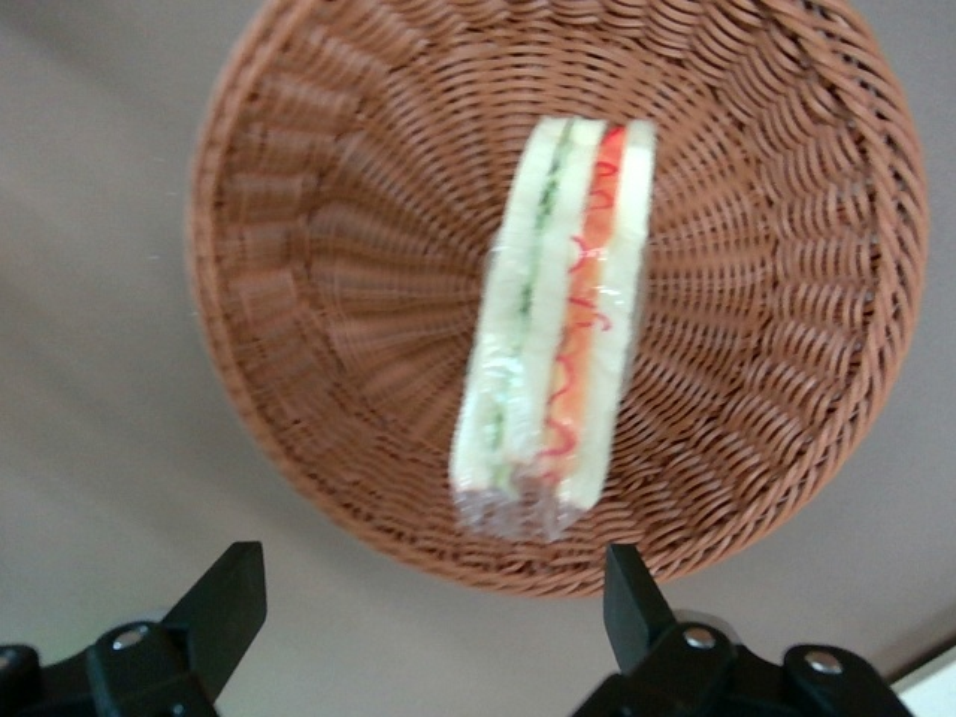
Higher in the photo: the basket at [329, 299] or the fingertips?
The basket at [329, 299]
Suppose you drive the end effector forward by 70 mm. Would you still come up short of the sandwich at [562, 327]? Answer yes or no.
No
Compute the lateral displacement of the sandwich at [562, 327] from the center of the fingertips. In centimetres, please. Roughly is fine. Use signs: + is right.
4
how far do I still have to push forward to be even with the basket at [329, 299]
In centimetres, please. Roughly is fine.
14
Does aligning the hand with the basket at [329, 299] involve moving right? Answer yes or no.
No
